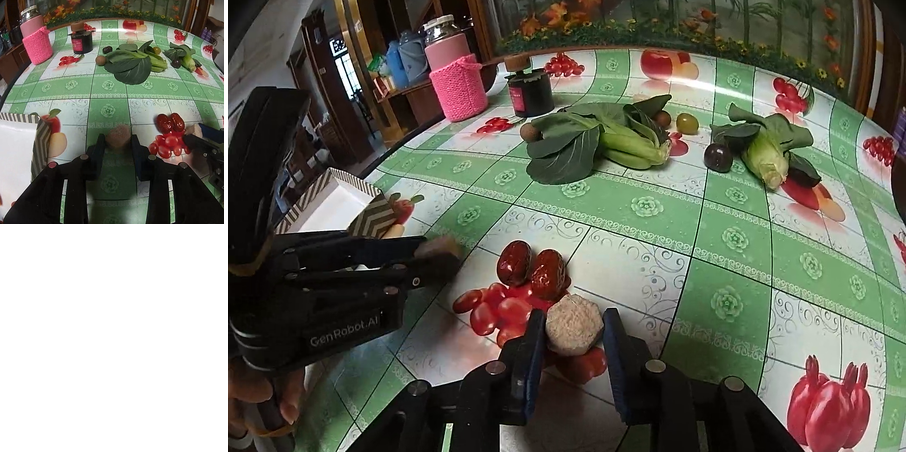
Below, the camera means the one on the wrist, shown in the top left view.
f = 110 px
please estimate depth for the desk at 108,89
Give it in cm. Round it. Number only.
17
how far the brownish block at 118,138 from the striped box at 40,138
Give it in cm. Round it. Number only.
9
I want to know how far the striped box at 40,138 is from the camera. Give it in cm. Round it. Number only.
10
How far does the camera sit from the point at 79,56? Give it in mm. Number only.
239
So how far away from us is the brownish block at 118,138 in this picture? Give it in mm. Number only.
113
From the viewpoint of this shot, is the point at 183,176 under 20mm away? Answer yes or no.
No.
